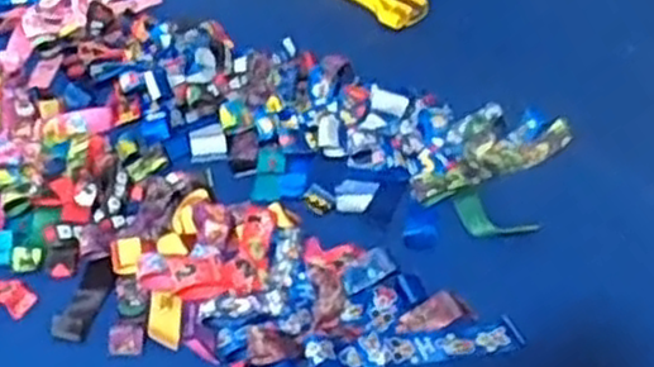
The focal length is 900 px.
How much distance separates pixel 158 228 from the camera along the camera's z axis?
61.9 cm

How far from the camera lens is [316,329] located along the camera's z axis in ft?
1.766

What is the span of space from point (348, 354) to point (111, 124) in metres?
0.293

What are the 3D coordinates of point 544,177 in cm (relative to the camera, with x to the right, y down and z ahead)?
(15.2, -0.4, 64.3)

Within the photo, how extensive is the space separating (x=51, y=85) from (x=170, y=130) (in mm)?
125

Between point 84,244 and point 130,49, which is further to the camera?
point 130,49

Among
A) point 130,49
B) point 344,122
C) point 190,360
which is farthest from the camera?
point 130,49

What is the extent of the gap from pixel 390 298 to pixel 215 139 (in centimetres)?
20.6

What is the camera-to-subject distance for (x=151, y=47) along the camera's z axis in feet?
2.490

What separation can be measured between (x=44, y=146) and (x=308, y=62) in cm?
21.5

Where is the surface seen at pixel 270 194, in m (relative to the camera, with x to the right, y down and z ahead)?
(-0.040, 0.008, 0.634)

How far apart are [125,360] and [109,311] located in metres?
0.045

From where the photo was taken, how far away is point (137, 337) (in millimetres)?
550

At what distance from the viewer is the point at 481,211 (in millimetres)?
597

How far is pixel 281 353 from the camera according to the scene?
518mm

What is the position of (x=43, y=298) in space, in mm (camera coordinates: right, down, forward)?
(-187, 75, 585)

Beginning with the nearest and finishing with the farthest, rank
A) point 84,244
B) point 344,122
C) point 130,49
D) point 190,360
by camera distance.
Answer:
point 190,360 < point 84,244 < point 344,122 < point 130,49

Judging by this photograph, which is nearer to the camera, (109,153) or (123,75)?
(109,153)

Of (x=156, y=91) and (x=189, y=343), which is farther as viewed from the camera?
(x=156, y=91)

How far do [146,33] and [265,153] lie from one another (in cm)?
18.5

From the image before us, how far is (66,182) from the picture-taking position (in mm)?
634

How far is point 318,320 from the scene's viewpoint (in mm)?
544

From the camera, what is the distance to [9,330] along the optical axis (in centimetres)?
56.8
